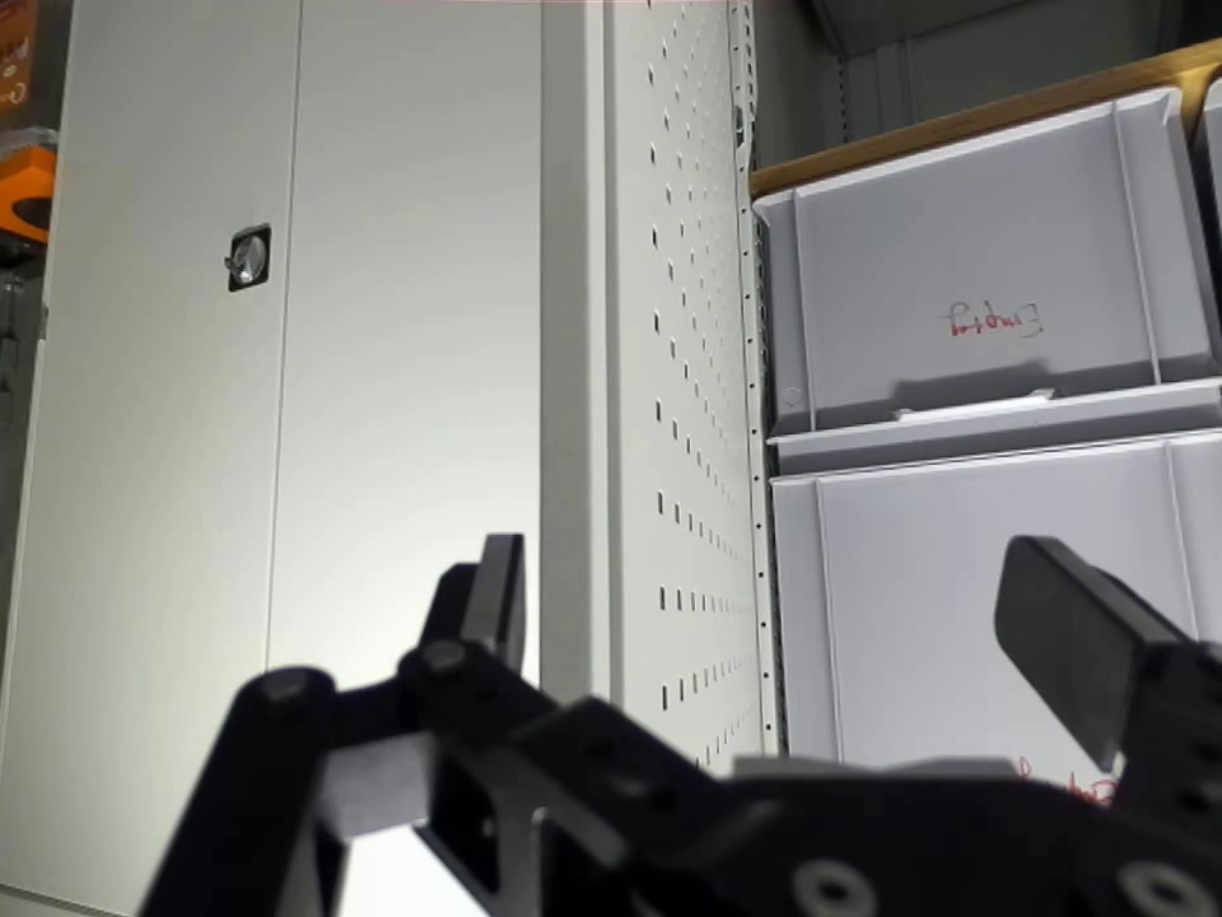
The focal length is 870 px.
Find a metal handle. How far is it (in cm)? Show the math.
Pixel: (250, 259)
Endpoints: (246, 287), (249, 226)
Size in pixels = √((249 - 246)² + (287 - 226)²) = 61 px
Physical size ≈ 9.6 cm
Distance from the camera = focal length × physical size / size in pixels = 870 × 9.6 / 61 = 136.9 cm
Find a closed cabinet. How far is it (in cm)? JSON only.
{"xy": [409, 320], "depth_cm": 113.7}
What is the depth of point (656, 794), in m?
0.09
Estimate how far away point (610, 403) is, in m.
0.28
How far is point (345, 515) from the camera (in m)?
1.14
